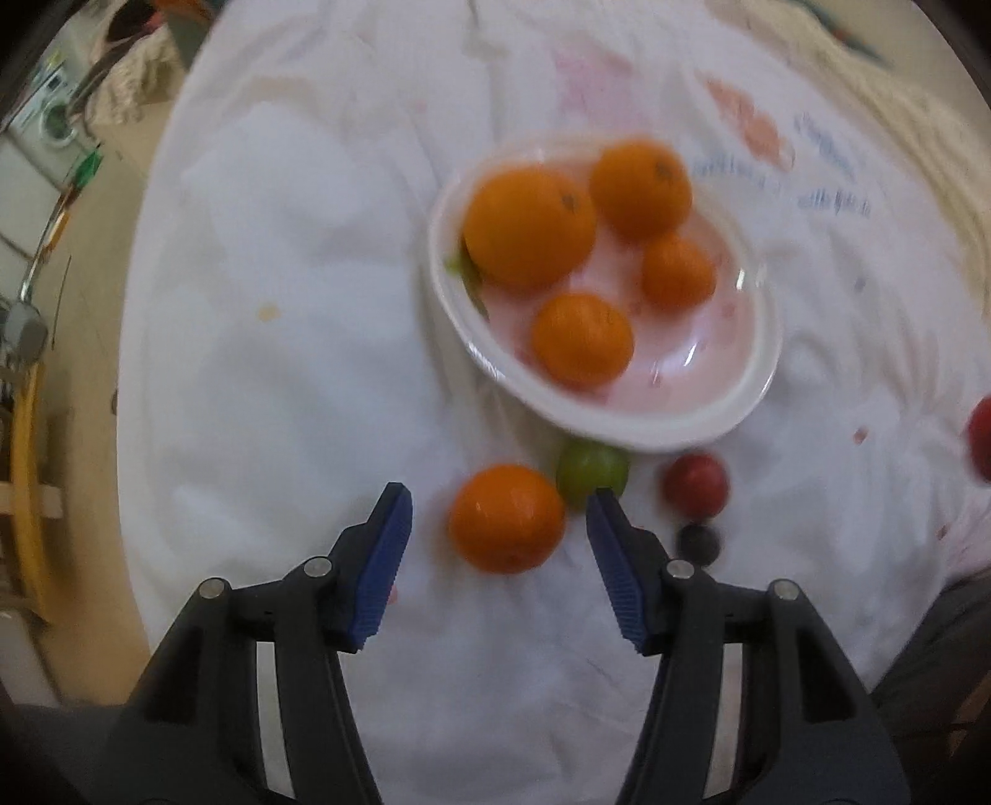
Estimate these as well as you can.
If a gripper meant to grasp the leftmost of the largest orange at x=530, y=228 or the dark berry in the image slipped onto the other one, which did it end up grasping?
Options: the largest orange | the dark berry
the dark berry

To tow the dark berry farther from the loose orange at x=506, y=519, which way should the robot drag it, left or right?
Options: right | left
right

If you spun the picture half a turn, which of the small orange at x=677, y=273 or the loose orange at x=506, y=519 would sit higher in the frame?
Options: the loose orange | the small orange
the loose orange

